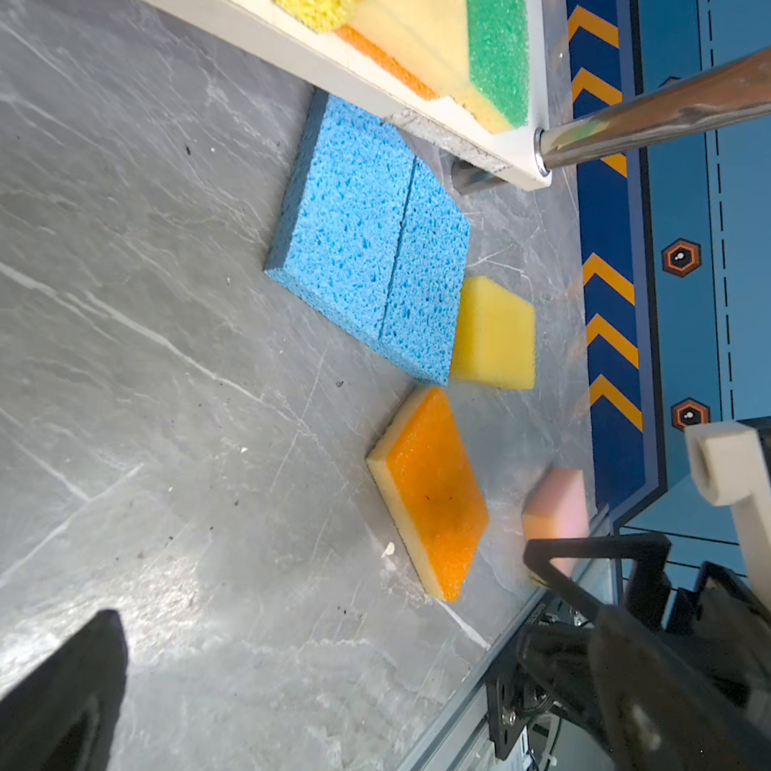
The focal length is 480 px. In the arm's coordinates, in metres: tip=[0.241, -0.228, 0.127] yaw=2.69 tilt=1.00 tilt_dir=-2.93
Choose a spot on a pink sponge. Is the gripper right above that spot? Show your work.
Pink sponge: at (559, 504)
Where the gripper would land: (93, 538)
Offset right in the image ≈ 0.414 m
Offset up in the image ≈ -0.049 m (measured in the arm's xy plane; from this camera angle, the point appears above the landing spot)
Image right, in the arm's axes = (cos(yaw), sin(yaw)) = (cos(2.69), sin(2.69)) = (-0.900, 0.436)
Image up, in the arm's axes = (-sin(yaw), cos(yaw)) = (-0.436, -0.900)
Move = offset right * image right + offset up * image up = 0.414 * (-0.900, 0.436) + (-0.049) * (-0.436, -0.900) = (-0.351, 0.225) m
Goal = tip + move = (0.241, -0.228) + (-0.351, 0.225) = (-0.110, -0.003) m
Length of the move = sqrt((-0.351)^2 + 0.225^2) = 0.417 m
Lined up (within 0.02 m)? 0.417 >= 0.02, so no
